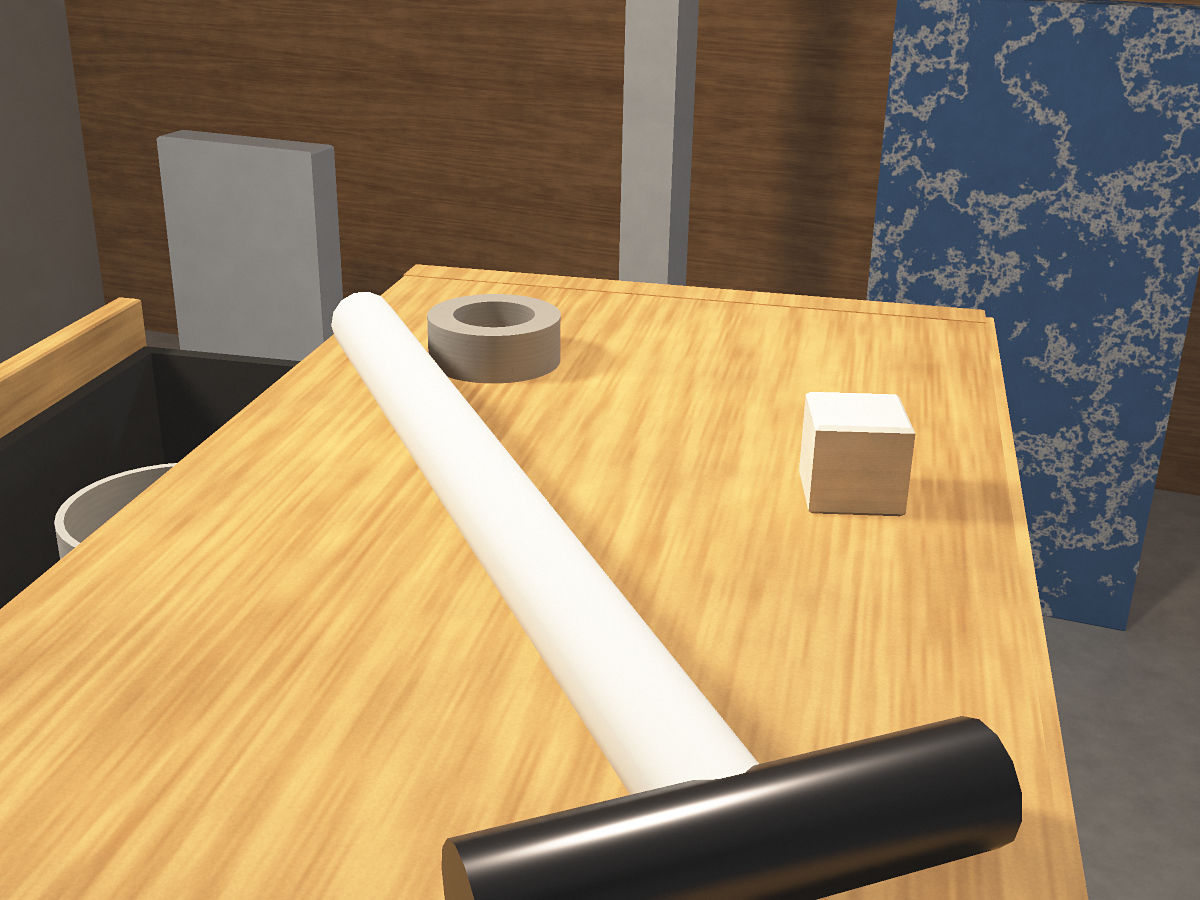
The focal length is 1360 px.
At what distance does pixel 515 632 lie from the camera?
0.353m

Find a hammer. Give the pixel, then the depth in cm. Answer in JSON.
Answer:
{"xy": [659, 714], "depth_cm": 27.8}

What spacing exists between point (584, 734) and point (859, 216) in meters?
3.278

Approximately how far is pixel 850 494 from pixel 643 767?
0.166 metres

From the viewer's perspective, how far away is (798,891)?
0.252 metres

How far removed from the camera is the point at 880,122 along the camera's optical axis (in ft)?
10.990

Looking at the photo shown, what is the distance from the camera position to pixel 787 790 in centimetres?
25.4

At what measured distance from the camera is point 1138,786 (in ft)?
7.690

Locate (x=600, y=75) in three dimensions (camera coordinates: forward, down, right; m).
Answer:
(3.557, -0.978, 0.001)

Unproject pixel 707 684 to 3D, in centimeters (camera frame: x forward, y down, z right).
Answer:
(33.3, 5.7, 2.6)

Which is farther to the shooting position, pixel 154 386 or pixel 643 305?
pixel 154 386

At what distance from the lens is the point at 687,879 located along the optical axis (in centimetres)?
24.2

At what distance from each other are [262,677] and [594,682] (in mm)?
88

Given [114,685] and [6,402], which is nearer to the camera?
[114,685]

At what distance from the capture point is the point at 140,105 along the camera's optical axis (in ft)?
13.444

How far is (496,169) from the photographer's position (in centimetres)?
376.3

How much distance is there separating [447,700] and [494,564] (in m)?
0.043
